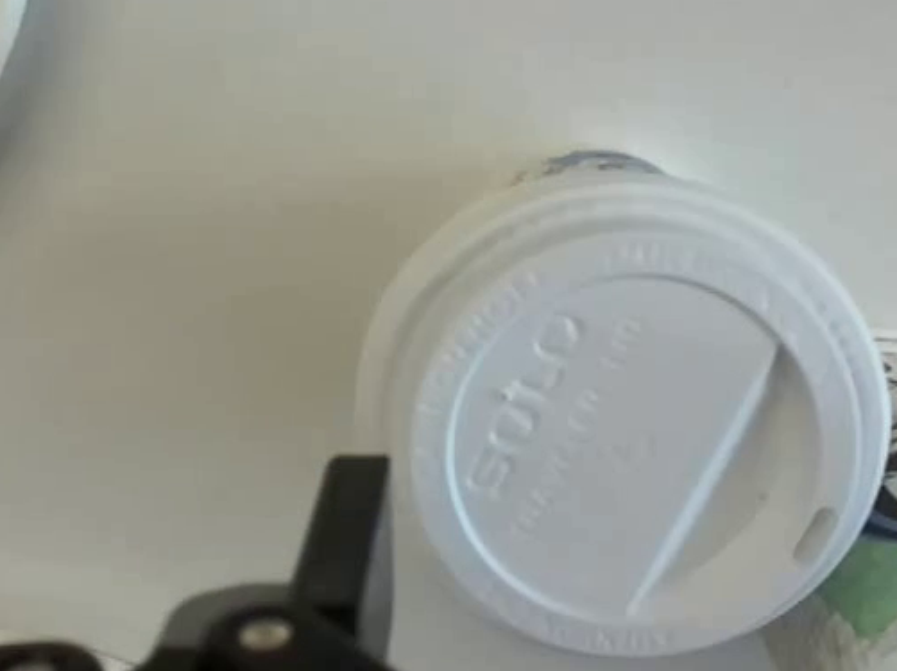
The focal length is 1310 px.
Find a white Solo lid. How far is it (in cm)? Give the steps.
Location: (622, 396)
Endpoints: (476, 208), (782, 609)
Apparent span = sqrt((782 - 476)^2 + (609 - 208)^2) = 504 px
Physical span: about 8.7 cm
Depth = focal length * physical span / apparent span = 1310 * 8.7 / 504 = 22.6 cm
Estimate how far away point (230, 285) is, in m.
0.346
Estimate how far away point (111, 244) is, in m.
0.343
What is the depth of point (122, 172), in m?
0.336
